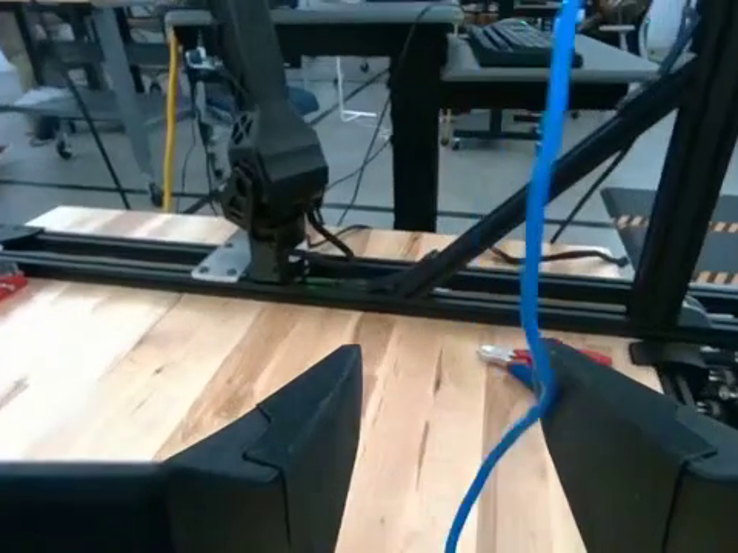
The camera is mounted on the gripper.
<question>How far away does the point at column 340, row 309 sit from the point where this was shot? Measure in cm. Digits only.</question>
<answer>49</answer>
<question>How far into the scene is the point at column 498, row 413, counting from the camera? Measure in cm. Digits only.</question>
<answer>36</answer>
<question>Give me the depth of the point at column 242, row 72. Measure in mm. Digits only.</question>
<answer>425</answer>
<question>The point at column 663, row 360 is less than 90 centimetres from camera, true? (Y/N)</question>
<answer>Y</answer>
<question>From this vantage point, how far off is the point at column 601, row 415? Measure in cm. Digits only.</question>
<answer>8</answer>
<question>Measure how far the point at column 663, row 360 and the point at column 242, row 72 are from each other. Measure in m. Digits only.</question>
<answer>0.43</answer>
